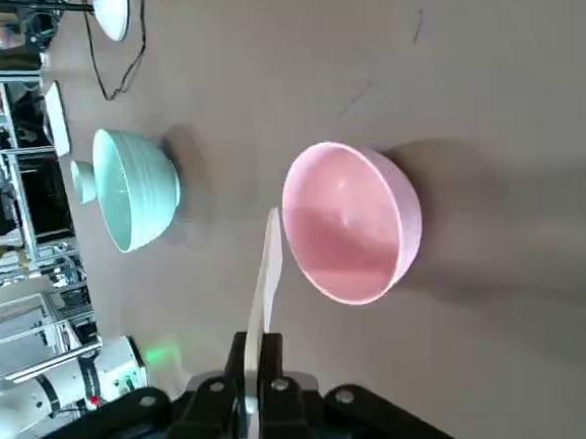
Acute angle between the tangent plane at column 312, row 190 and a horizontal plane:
64 deg
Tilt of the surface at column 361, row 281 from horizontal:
57 deg
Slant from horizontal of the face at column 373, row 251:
35 deg
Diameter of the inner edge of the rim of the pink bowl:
113 millimetres
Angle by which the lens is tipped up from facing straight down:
53 deg
